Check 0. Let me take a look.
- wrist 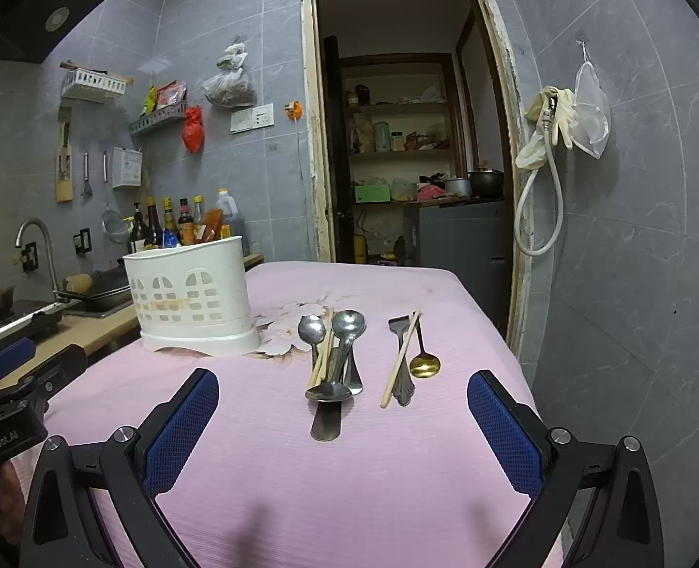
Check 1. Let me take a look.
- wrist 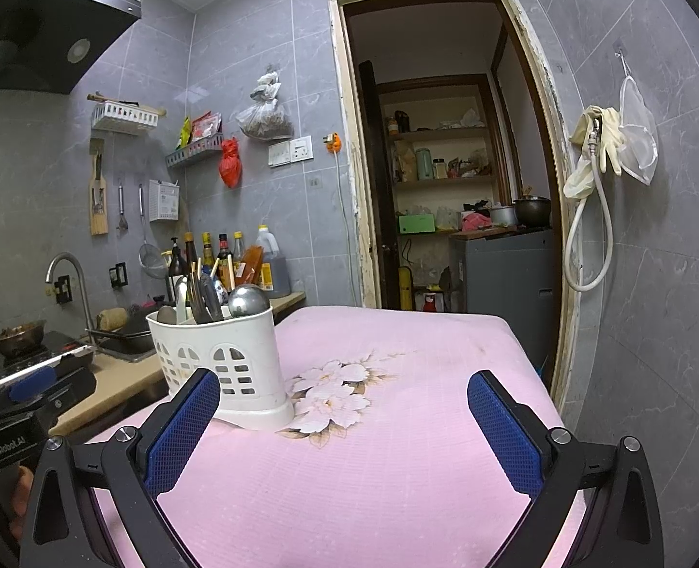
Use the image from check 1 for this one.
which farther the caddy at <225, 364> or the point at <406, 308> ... The point at <406, 308>
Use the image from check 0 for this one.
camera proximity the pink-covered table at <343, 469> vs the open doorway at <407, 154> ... The pink-covered table
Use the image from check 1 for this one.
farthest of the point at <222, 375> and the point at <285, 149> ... The point at <285, 149>
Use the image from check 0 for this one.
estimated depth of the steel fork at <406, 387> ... 9.4 in
